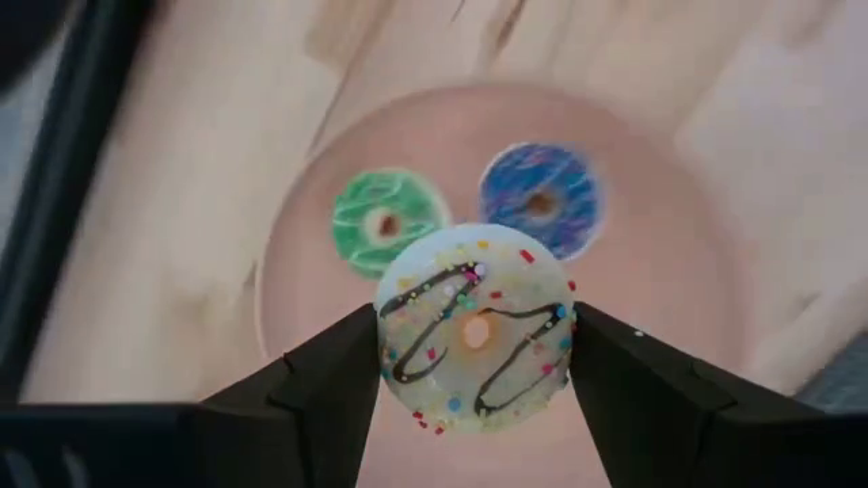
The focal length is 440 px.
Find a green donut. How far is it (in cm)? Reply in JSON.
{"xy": [389, 205], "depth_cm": 17.7}
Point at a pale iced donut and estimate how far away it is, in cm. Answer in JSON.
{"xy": [475, 290], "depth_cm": 9.7}
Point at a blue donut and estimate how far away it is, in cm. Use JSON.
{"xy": [537, 185], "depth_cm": 16.6}
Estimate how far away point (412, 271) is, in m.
0.100
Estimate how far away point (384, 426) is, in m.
0.212
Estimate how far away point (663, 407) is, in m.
0.067
